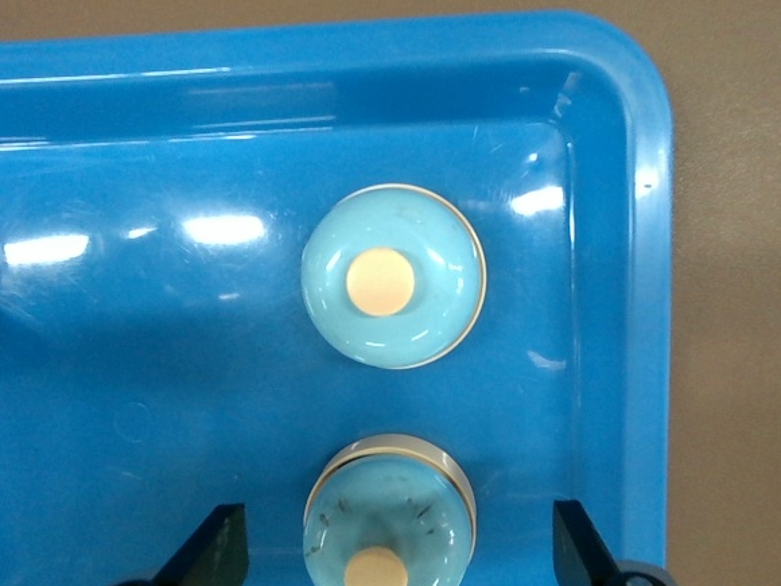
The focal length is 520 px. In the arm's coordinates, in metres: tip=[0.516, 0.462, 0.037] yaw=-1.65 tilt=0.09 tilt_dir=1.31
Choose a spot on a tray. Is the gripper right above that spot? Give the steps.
Tray: at (175, 165)
Going straight down, the gripper lands at: (401, 504)
Gap right in the image ~ -0.087 m
Gap up in the image ~ 0.115 m
Image right, in the arm's axes = (cos(yaw), sin(yaw)) = (cos(-1.65), sin(-1.65)) = (-0.079, -0.997)
Image up, in the arm's axes = (-sin(yaw), cos(yaw)) = (0.997, -0.079)
Move = gap right * image right + gap up * image up = -0.087 * (-0.079, -0.997) + 0.115 * (0.997, -0.079) = (0.122, 0.078) m
Target = tip + move = (0.516, 0.462) + (0.122, 0.078) = (0.638, 0.540) m
Length of the move = sqrt(0.122**2 + 0.078**2) = 0.145 m
Lined up (within 0.02 m)? 0.145 >= 0.02, so no
